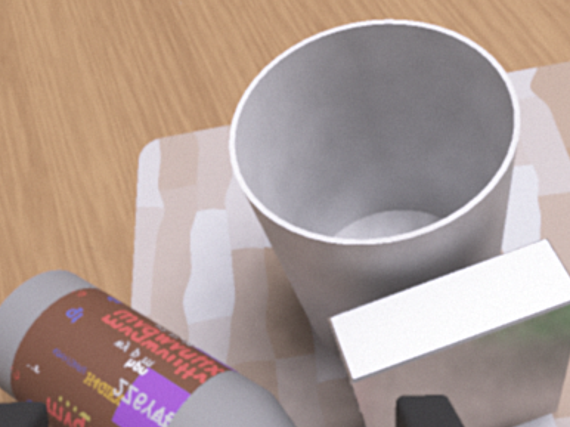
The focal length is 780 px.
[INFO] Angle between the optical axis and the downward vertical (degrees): 36
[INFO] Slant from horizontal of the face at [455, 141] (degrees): 87
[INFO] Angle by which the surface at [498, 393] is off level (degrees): 90
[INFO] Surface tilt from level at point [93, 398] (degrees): 25
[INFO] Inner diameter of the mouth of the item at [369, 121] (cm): 7
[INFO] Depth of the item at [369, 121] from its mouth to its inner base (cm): 9
